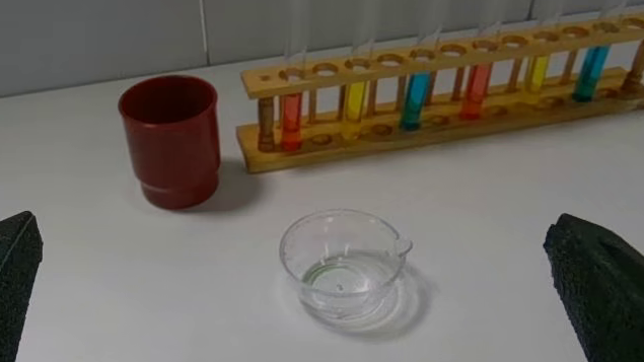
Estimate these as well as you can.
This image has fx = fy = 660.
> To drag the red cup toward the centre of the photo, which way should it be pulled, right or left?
Right
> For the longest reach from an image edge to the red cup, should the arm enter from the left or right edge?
Right
